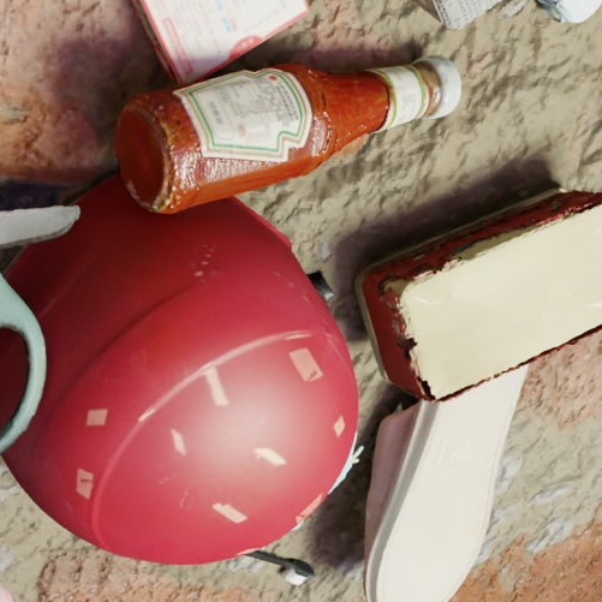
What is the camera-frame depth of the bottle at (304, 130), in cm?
57.6
